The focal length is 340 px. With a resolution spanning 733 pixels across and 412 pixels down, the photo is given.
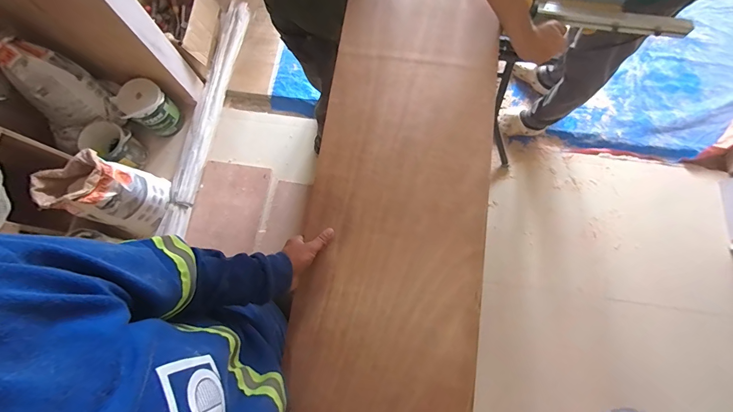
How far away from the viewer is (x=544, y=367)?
53.75 inches

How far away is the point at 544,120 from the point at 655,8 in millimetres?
625

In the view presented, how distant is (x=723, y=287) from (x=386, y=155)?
5.741 ft

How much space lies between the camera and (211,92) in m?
1.579

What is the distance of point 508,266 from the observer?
149.8 centimetres

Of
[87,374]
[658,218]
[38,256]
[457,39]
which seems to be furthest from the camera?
[658,218]

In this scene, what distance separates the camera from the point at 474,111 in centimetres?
66.4

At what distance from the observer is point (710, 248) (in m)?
1.482

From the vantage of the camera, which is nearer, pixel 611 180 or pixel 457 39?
pixel 457 39

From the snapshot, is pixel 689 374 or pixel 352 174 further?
pixel 689 374

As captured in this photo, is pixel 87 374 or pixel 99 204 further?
pixel 99 204

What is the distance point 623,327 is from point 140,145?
2230 mm

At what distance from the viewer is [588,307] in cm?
140.3

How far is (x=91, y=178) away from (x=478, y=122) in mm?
1220

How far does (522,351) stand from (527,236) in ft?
1.576

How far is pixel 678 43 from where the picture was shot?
1839 mm

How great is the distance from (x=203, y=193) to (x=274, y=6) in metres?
0.956

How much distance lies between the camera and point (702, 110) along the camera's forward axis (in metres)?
1.651

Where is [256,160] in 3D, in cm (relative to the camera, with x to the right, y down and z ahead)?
(-50.1, -20.8, 154.2)

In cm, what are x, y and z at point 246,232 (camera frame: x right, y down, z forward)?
(-51.6, 11.6, 146.0)

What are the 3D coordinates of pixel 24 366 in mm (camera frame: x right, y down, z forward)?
(-163, 76, 161)

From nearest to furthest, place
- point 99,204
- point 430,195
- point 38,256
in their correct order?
1. point 38,256
2. point 430,195
3. point 99,204

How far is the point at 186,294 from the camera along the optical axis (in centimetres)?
39.8
